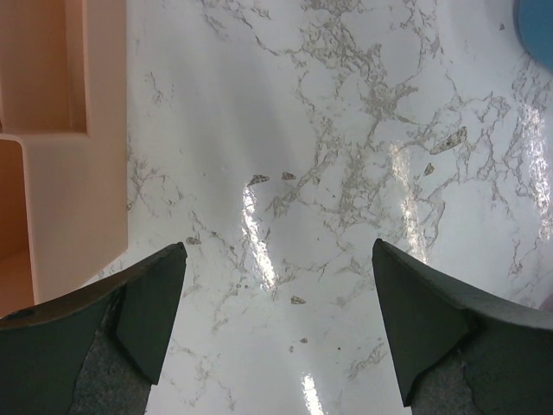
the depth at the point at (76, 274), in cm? 18 centimetres
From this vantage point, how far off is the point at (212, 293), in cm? 24 centimetres
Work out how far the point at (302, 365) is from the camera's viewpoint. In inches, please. 10 inches
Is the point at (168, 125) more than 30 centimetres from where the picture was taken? nope
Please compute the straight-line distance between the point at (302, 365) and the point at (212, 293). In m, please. 0.09 metres
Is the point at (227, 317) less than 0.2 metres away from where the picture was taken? nope
